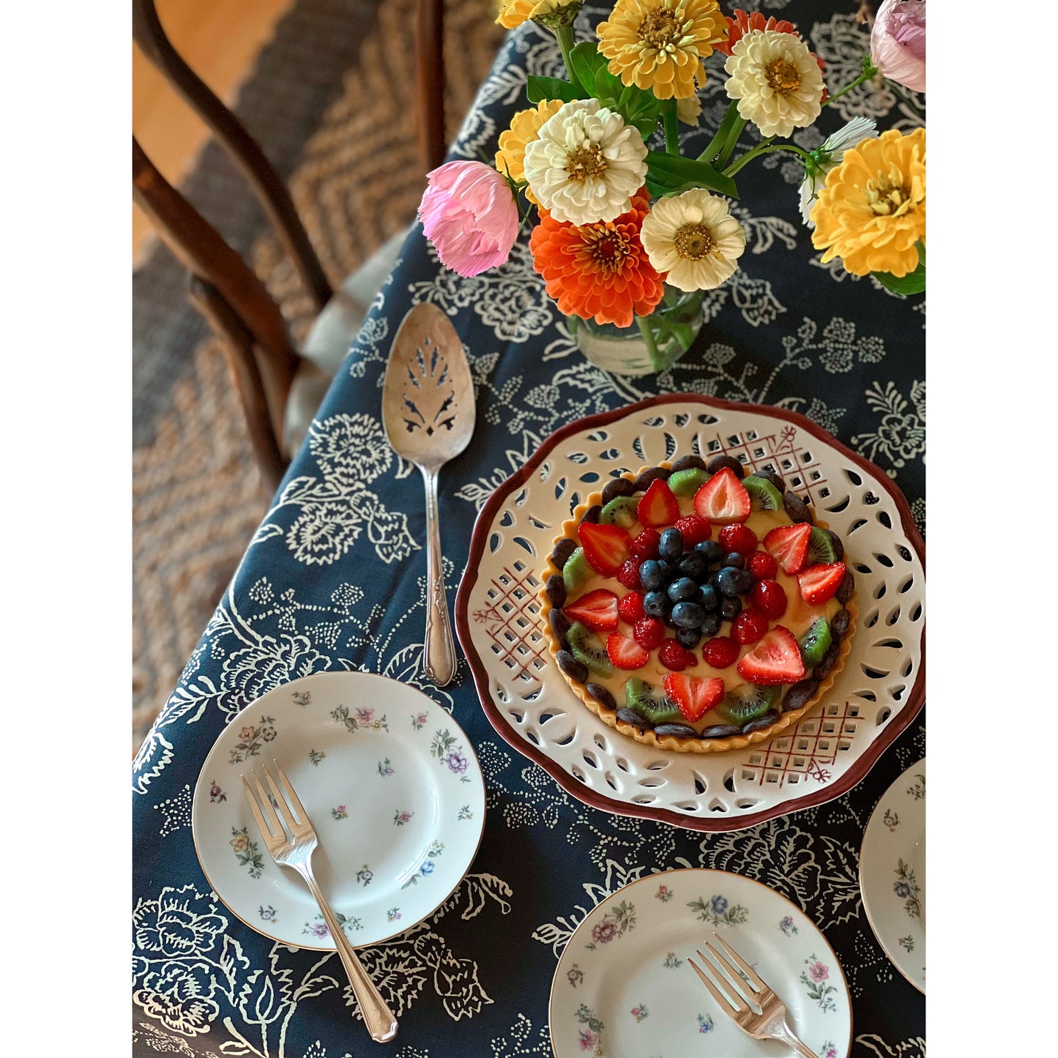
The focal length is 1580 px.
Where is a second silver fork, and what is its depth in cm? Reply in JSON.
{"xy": [302, 865], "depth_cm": 95.1}
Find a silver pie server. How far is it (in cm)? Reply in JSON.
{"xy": [430, 446], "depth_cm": 109.9}
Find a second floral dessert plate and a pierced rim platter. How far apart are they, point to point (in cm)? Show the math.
Second floral dessert plate: at (352, 807), depth ≈ 98.0 cm
Pierced rim platter: at (652, 769), depth ≈ 96.5 cm
Difference in the image plane ≈ 18.6 cm
Depth difference = 98.0 − 96.5 = 1.5 cm
Distance = √(difference in the image plane² + depth difference²) = √(18.6² + 1.5²) = 18.7 cm
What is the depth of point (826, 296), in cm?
115.4
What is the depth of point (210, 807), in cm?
96.6
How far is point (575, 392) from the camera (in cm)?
112.7
